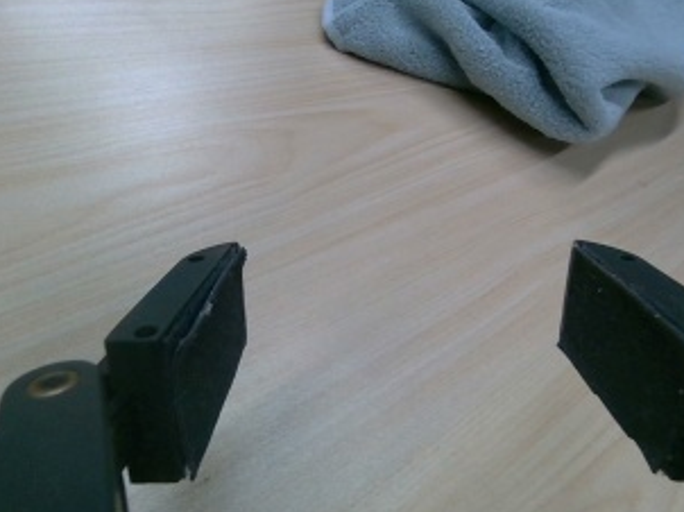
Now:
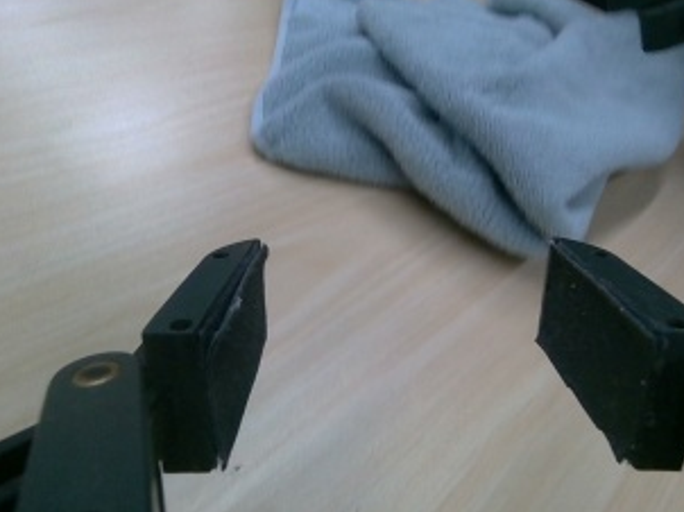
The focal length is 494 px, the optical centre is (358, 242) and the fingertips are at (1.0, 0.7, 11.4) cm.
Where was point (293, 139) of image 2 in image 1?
[362, 29]
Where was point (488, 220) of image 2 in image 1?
[531, 103]
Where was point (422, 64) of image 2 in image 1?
out of view
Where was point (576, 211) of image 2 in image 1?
[610, 102]
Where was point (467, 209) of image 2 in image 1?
[514, 93]
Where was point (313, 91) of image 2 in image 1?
out of view
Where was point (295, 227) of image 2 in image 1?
[353, 99]
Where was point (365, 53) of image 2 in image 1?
out of view
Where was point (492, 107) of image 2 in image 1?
[543, 7]
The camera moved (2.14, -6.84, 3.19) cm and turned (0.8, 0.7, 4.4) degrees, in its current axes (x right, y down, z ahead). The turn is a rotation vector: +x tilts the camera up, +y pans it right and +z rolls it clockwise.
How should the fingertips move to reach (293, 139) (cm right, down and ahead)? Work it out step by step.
Same point in image 1: (362, 29)
Lens distortion: small
Corrected for the turn = (362, 29) rotated by (-0.8, -0.7, -4.4) degrees = (340, 38)
Disparity in y = 38 - 139 = -101 px
Pixels from centre = 38 - 242 = -204 px
Depth = (focal length · move down - pixels from centre · move ahead) / disparity = (494 · (-6.84) - (-204) · 3.19) / (-101) = (-3378.96 - (-650.76)) / (-101) = -2728.2 / (-101) = 27.0 cm
Right of the camera = (x - centre x) · depth / focal length = (293 - 358) · 27.0 / 494 = -3.6 cm
Down from the camera = (y - centre y) · depth / focal length = (139 - 242) · 27.0 / 494 = -5.6 cm
From the fingertips = (right, down, depth) - fingertips = (-3.6, -5.6, 27.0) - (1.0, 0.7, 11.4) = (-4.6, -6.3, 15.6) cm
Would closing now pinch that exact spot? no
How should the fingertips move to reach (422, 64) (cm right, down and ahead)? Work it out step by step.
Same point in image 1: out of view, so can't triangulate
Depth by eye ≈ 28.7 cm
Right of the camera = (x - centre x) · depth / focal length = (422 - 358) · 28.7 / 494 = 3.7 cm
Down from the camera = (y - centre y) · depth / focal length = (64 - 242) · 28.7 / 494 = -10.3 cm
From the fingertips = (right, down, depth) - fingertips = (3.7, -10.3, 28.7) - (1.0, 0.7, 11.4) = (2.7, -11.0, 17.3) cm
Would closing now pinch that exact spot? no
